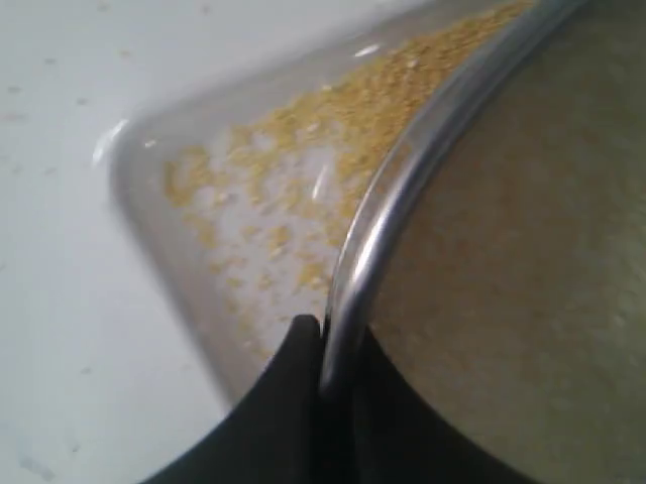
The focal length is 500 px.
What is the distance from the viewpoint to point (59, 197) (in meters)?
0.167

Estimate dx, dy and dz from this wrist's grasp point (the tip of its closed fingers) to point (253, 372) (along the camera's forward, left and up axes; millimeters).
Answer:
(64, 27, -25)

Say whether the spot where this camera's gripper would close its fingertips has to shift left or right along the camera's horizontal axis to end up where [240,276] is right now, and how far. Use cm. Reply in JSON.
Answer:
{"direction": "left", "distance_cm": 3.1}

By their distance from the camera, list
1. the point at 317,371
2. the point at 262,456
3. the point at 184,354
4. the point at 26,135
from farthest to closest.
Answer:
the point at 184,354 → the point at 26,135 → the point at 317,371 → the point at 262,456

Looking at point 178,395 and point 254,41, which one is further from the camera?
point 178,395

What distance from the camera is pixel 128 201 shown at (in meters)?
0.170

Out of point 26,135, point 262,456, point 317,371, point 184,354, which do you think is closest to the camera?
point 262,456

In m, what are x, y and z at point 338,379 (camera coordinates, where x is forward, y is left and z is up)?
(0.089, -0.003, -0.029)

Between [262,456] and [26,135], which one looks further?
[26,135]

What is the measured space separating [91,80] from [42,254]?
61mm

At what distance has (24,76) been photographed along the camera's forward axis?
0.159 meters

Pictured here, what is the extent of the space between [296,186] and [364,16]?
2.37 inches

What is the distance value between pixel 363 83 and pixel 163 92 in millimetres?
66

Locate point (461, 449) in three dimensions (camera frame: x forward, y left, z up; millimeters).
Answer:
(67, -19, -31)

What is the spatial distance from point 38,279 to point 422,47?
0.496ft

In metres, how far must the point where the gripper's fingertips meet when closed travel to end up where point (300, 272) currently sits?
0.061

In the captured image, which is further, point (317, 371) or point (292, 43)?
point (292, 43)

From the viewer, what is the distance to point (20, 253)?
16.9 cm

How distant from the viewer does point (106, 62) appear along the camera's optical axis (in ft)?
0.527

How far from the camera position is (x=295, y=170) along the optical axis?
17.1 cm

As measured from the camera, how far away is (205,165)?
0.548ft

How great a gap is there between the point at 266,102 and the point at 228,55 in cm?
1.9

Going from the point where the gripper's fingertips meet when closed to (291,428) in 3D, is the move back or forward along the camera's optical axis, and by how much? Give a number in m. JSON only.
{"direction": "back", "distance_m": 0.048}

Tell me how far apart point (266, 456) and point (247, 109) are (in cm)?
12.2

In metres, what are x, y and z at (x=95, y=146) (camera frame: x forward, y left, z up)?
(0.165, 0.075, 0.024)

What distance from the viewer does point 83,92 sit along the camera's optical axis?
0.531 ft

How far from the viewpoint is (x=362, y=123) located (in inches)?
6.67
